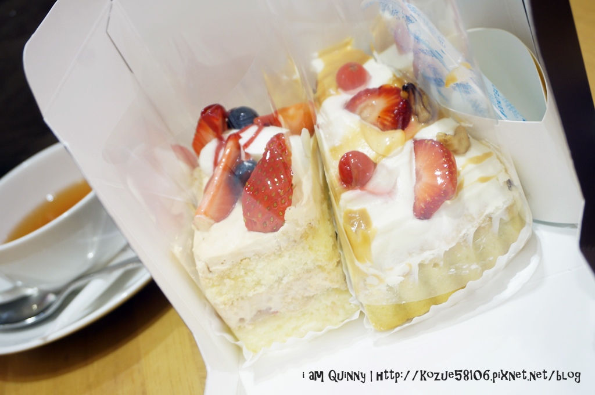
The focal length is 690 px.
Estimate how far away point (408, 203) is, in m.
0.25
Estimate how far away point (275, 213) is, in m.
0.25
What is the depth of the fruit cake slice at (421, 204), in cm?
28.0
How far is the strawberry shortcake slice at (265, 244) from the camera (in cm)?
26.8
